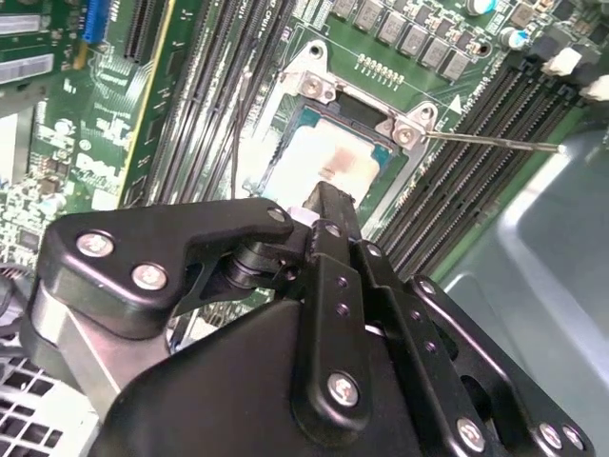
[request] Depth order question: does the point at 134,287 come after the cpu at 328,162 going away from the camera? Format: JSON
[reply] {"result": false}
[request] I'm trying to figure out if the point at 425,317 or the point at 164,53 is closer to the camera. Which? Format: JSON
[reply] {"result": "point at 425,317"}
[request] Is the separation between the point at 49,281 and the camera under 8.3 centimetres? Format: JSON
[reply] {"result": true}
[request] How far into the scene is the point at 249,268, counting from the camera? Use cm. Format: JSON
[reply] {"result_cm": 10.6}
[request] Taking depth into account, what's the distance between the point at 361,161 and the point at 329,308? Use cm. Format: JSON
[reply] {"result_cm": 11.0}
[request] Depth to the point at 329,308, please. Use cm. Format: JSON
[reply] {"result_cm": 7.9}
